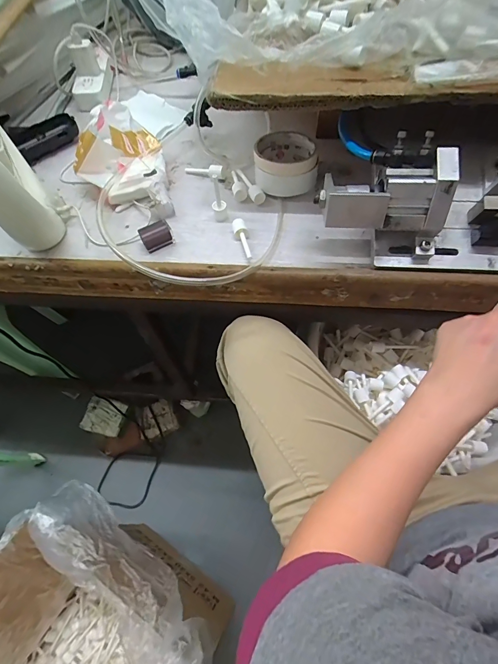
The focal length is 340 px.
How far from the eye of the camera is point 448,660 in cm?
11.4

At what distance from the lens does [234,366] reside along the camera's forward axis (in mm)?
425

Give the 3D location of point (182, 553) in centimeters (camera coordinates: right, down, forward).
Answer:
(-17.4, 57.9, 88.7)

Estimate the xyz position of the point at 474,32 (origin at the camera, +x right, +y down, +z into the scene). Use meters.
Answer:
(0.222, -0.295, 0.334)

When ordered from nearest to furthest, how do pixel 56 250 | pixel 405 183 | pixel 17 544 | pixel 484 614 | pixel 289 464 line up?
pixel 484 614 < pixel 405 183 < pixel 289 464 < pixel 56 250 < pixel 17 544

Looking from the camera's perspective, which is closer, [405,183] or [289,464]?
[405,183]

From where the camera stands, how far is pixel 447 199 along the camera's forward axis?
1.144 ft

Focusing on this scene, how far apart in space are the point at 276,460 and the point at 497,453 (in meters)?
0.325

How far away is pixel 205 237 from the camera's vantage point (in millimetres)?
457

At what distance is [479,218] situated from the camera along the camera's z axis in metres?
0.377

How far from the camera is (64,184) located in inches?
20.56

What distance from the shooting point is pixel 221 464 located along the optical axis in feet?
3.278

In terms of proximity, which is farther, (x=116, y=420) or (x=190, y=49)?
(x=116, y=420)

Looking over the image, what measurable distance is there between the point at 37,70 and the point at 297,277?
0.600 meters

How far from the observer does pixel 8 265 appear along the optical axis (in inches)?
17.18

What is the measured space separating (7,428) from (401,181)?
4.114 ft

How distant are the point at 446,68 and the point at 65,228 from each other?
0.477 meters

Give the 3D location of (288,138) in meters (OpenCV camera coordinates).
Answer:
(0.057, -0.281, 0.493)

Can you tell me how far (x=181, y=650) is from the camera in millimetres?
418

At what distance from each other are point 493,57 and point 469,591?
1.495 feet

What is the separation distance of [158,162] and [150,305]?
0.676ft

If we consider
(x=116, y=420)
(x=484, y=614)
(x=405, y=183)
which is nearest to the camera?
(x=484, y=614)

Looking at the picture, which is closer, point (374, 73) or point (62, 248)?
point (374, 73)
